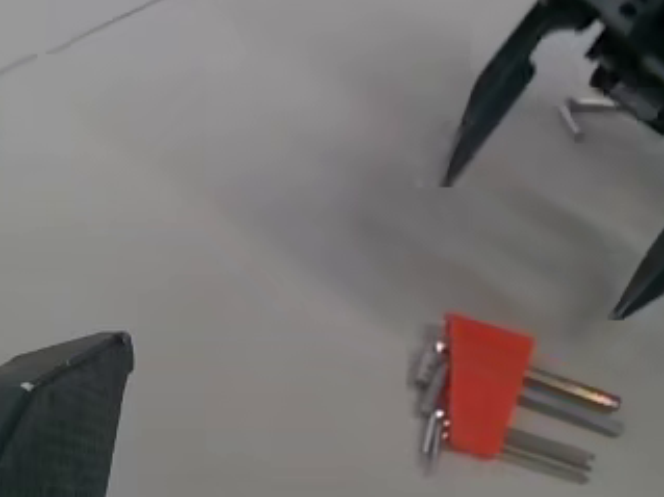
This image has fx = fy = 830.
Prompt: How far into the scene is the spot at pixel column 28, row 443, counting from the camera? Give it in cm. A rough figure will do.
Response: 7 cm

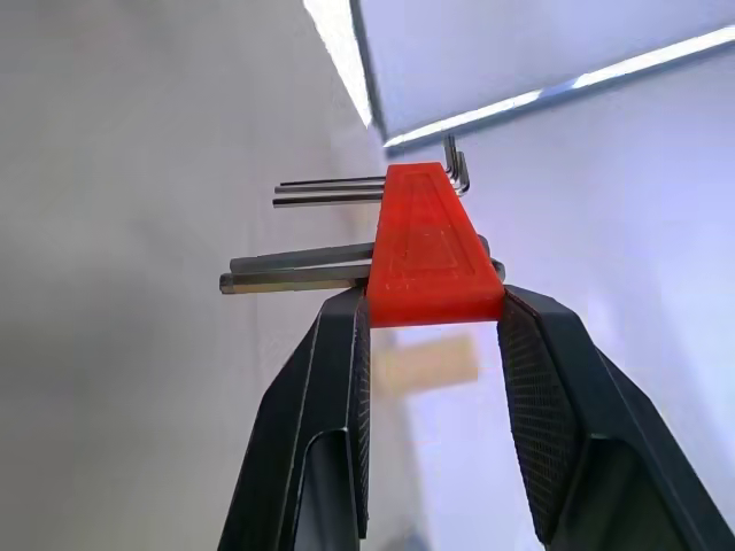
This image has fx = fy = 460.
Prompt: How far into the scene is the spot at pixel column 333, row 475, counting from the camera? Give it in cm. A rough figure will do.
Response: 6 cm

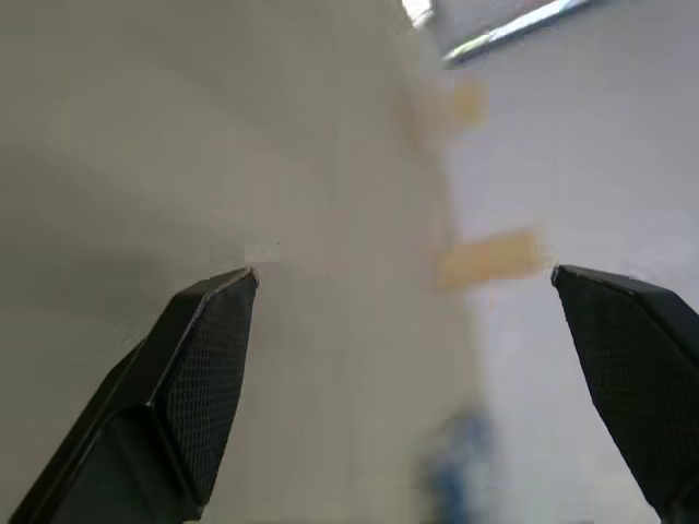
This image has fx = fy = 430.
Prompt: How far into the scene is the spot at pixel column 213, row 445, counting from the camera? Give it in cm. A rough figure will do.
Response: 7 cm

